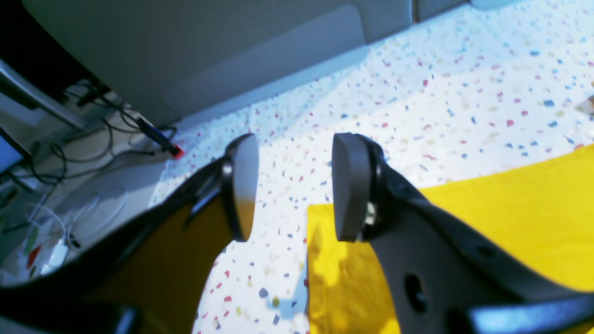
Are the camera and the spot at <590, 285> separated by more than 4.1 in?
Yes
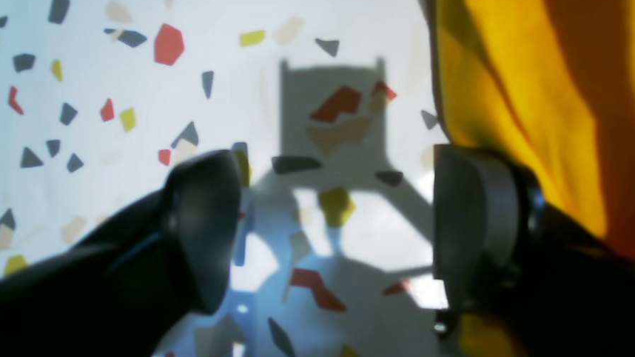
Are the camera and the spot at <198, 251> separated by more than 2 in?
Yes
